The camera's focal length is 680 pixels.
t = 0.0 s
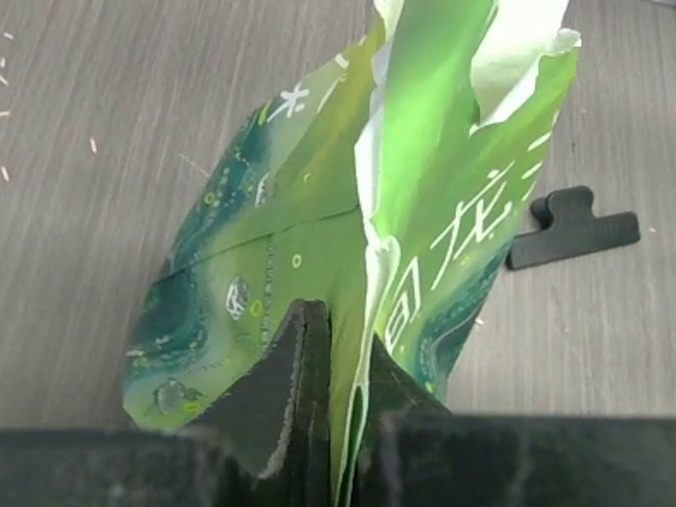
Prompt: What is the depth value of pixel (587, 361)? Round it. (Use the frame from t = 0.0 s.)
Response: Around 16 in.

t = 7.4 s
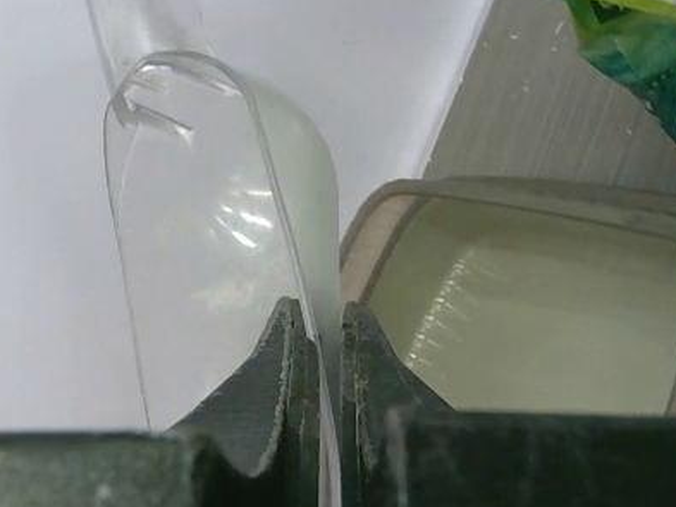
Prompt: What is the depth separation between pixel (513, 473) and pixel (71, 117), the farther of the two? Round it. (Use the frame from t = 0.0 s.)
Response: Around 15 in.

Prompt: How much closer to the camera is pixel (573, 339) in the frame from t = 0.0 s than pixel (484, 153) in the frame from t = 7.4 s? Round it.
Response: 8 in.

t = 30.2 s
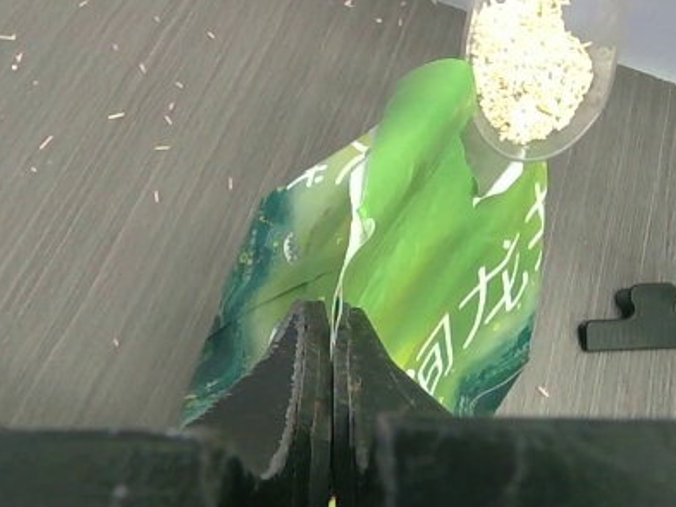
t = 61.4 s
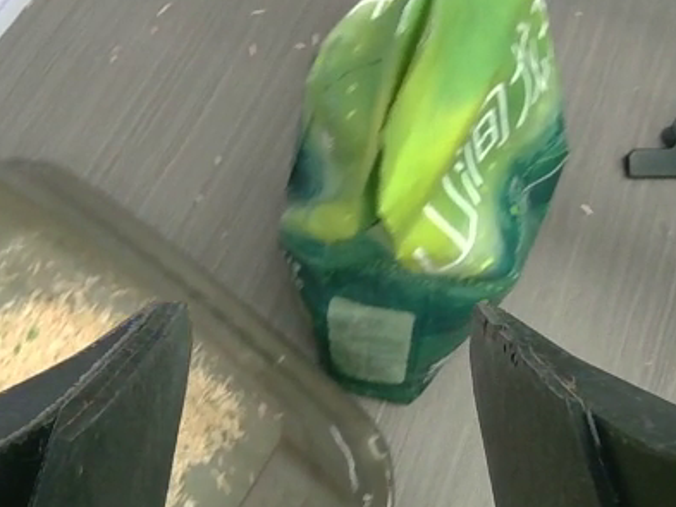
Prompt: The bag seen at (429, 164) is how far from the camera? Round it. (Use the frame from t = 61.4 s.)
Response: Around 10 in.

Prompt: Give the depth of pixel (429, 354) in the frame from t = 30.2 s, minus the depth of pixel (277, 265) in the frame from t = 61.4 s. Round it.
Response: -9 in.

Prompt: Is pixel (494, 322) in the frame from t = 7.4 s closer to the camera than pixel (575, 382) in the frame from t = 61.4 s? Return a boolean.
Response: False

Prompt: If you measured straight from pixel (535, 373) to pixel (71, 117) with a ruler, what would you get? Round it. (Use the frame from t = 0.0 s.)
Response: Around 13 in.

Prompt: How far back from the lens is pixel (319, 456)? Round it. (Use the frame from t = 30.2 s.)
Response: Around 3 in.

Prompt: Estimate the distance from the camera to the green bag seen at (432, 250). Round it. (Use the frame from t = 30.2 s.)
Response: Around 8 in.

